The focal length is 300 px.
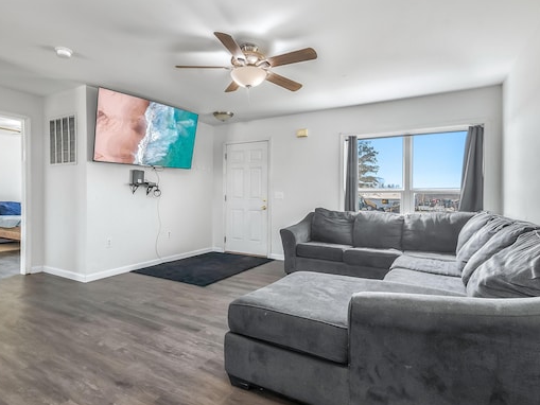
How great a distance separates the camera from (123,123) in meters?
4.09

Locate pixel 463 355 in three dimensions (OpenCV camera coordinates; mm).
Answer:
(758, 602, 1170)

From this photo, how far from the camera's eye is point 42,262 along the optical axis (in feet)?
14.4

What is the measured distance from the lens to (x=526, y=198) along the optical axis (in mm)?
2682

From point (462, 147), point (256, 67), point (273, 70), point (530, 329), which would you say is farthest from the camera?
point (462, 147)

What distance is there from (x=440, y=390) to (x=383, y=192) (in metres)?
3.69

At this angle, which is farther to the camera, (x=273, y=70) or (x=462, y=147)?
(x=462, y=147)

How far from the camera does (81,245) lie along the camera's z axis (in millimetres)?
3964

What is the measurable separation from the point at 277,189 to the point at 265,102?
1515mm

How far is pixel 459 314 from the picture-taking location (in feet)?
3.88

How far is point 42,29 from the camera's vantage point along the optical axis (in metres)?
2.55

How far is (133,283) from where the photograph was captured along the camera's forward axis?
12.5ft

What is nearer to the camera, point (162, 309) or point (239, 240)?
point (162, 309)

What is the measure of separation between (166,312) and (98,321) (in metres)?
0.57

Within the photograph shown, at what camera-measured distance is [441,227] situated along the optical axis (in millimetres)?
3633

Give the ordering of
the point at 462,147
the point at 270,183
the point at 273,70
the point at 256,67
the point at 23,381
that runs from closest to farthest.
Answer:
1. the point at 23,381
2. the point at 256,67
3. the point at 273,70
4. the point at 462,147
5. the point at 270,183

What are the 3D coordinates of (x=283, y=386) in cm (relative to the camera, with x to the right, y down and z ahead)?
(7, 97, 158)

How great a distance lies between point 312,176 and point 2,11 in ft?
12.9

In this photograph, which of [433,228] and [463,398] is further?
[433,228]

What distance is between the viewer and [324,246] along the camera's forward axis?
3941mm

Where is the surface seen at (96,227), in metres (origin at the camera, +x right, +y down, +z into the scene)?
(-2.31, 0.33, 4.04)

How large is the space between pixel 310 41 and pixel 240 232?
147 inches

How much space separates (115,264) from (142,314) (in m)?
1.73
